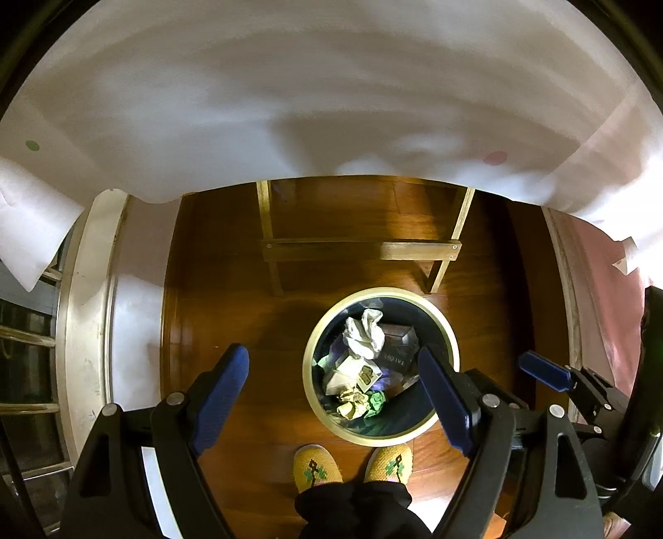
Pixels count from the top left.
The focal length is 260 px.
* **measured depth of the spot at (350, 292) (m):** 0.627
* **more remote of the spot at (440, 445) and the white-draped table at (289, 103):** spot at (440, 445)
* **the spot at (426, 267) z-depth (m):** 0.653
* **the spot at (365, 186) or the spot at (393, 113) in front:** spot at (393, 113)
* **the spot at (422, 252) distance to camera (m):** 0.503
* **camera-to-spot at (350, 395) distance (m):** 0.413
